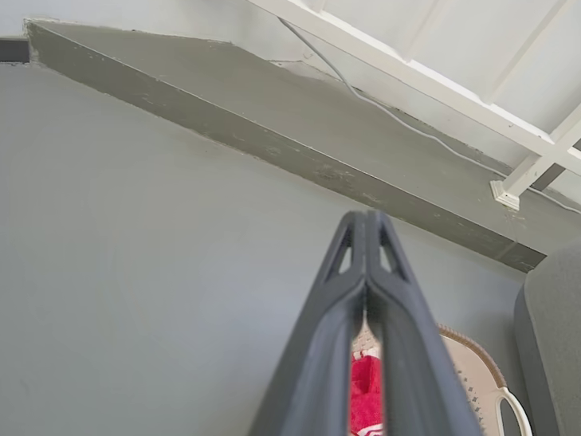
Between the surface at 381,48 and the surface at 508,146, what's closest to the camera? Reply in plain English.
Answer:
Of the surface at 381,48 and the surface at 508,146, the shallower in depth is the surface at 381,48.
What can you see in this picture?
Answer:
Your gripper is over a grey floor, with a beige basket holding something red below it, a rounded grey object at the right, and a white railing on a raised ledge behind.
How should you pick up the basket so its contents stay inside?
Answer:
Lift it by its handles, keeping it level.
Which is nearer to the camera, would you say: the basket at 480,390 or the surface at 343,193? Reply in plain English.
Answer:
Checking the basket at 480,390 against the surface at 343,193, the one with less depth is the basket at 480,390.
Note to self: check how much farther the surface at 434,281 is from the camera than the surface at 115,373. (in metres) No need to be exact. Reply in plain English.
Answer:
The additional distance from the camera to the surface at 434,281, beyond the surface at 115,373, is 0.26 m.
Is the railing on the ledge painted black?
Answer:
No, the railing is white.
